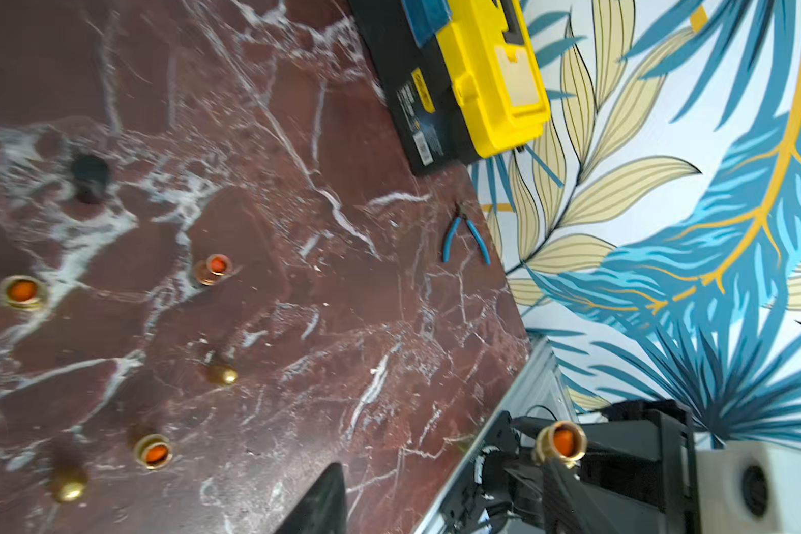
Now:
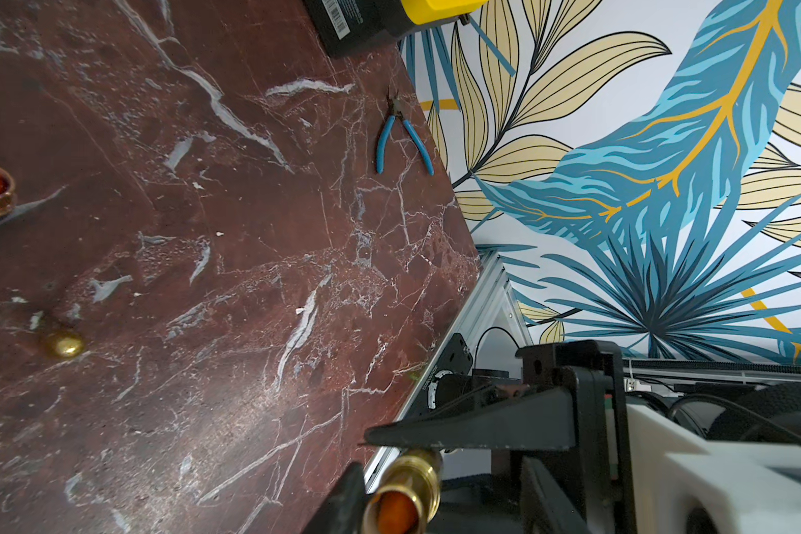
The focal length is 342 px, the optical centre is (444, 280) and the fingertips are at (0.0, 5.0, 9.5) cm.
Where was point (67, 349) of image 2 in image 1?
[229, 378]
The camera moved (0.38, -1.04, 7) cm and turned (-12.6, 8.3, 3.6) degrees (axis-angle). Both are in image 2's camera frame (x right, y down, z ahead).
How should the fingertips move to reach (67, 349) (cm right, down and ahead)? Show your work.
In image 1: (229, 378)
Lens distortion: small
Corrected for the turn = (229, 378) rotated by (12.6, -8.3, -3.6) degrees = (169, 322)
Shift in x = 169 - 67 = 102 px
Pixels from centre = 169 - 444 = -275 px
Depth = (focal length * move right - pixels from centre * move ahead) / shift = (342 * 0.38 - (-275) * 7) / 102 = (129.96 - (-1925)) / 102 = 2054.96 / 102 = 20.1 cm
Right of the camera ~ -22.3 cm
Down from the camera ~ 3.8 cm
Offset = (right, down, depth) - fingertips = (-22.3, 3.8, 20.1) - (0.0, 5.0, 9.5) = (-22.3, -1.2, 10.6) cm
Is that point where the fingertips would close? no
